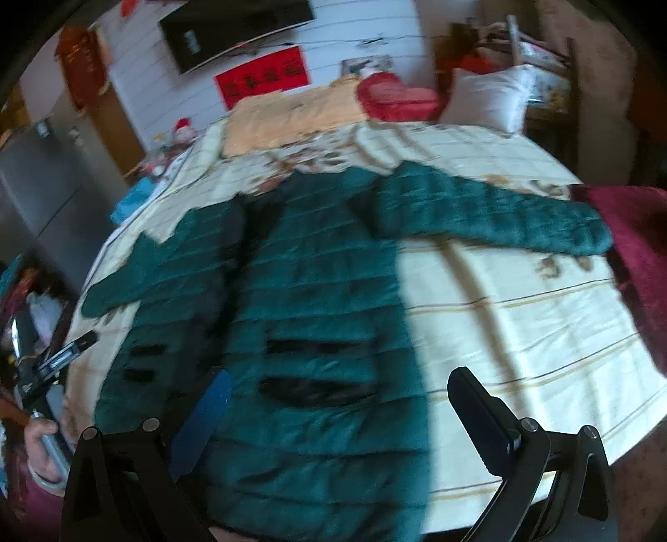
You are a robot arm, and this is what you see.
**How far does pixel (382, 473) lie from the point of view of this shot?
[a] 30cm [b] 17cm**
b

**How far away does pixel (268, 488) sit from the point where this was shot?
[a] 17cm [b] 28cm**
a

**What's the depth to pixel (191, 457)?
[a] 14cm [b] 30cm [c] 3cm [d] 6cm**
d

